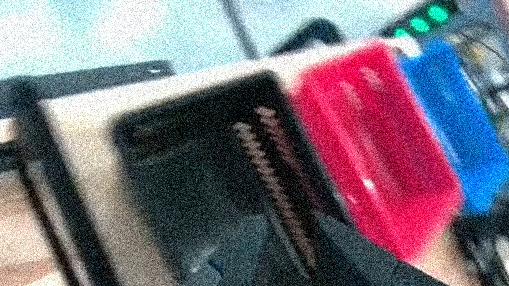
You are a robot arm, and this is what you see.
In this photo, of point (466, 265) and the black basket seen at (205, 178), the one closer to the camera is the black basket seen at (205, 178).
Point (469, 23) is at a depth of 155.2 cm.
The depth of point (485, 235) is 65.1 cm.
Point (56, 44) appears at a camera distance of 118.9 cm.
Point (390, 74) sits 32.4 cm from the camera.
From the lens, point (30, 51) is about 113.8 cm away.
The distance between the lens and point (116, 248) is 20.6 cm.
